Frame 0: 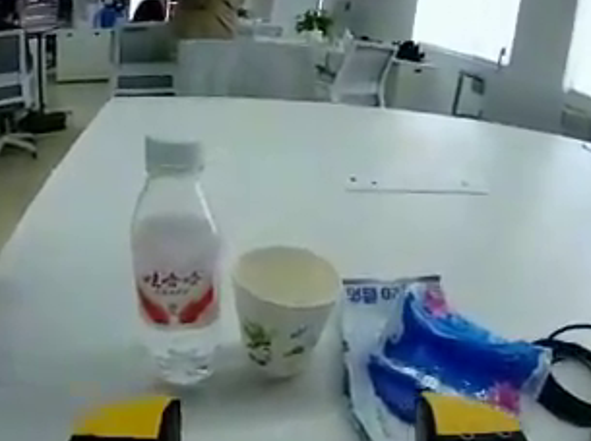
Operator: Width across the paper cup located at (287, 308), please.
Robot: Around 64 millimetres.
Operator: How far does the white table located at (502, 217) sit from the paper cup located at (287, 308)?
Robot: Around 495 millimetres.
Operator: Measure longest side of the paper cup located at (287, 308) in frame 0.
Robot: Around 95 millimetres.
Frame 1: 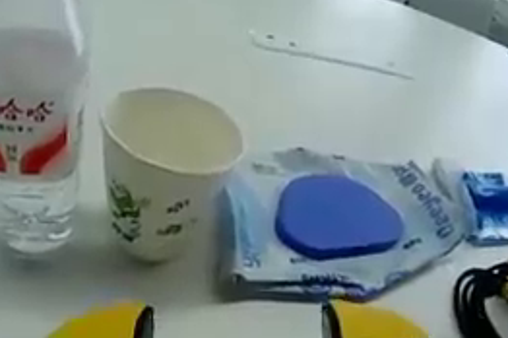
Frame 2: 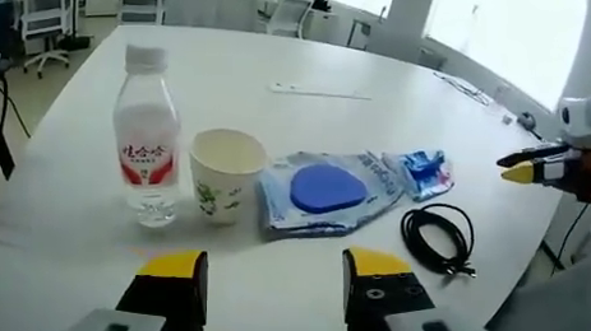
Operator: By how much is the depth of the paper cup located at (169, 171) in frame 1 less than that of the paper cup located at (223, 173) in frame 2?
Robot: 42 millimetres.
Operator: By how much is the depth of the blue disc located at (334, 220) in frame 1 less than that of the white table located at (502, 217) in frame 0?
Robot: 319 millimetres.
